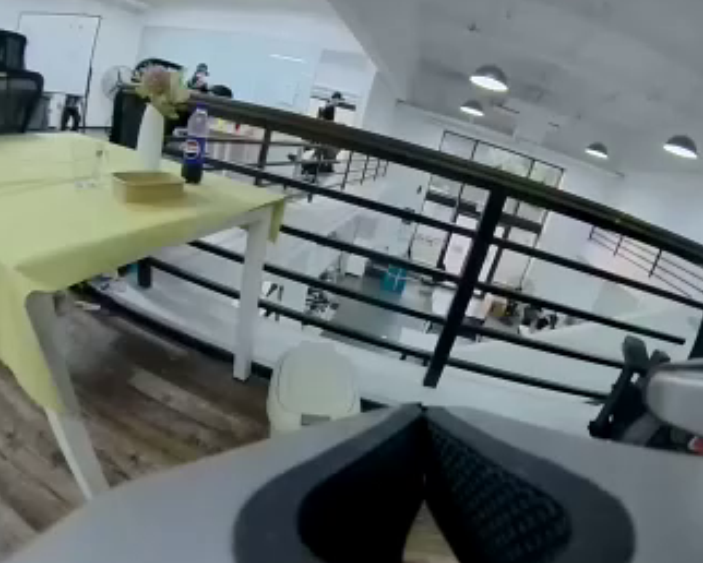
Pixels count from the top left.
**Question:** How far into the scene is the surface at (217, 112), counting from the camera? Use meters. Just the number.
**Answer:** 1.12

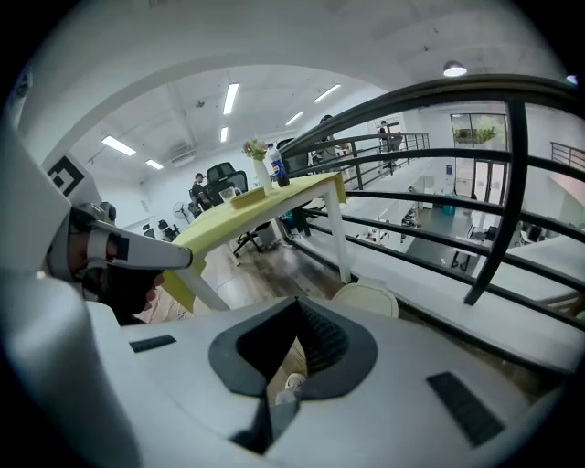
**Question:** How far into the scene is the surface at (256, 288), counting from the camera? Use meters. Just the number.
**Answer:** 1.18

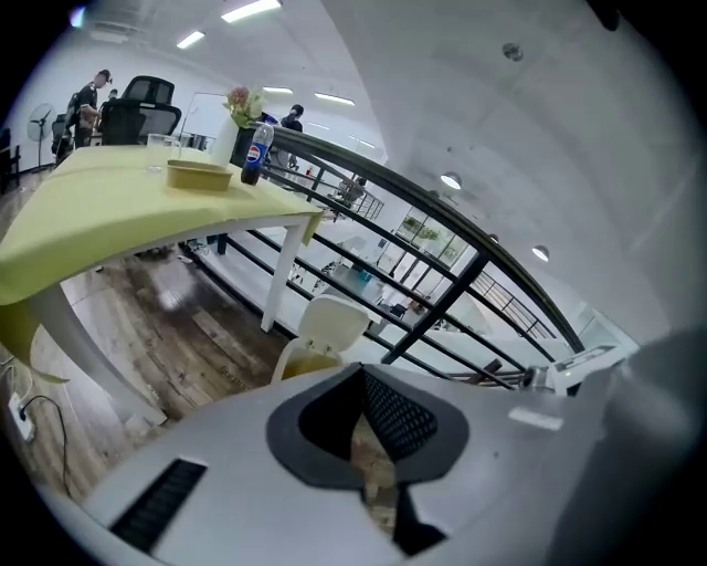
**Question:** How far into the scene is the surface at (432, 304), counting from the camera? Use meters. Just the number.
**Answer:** 0.77

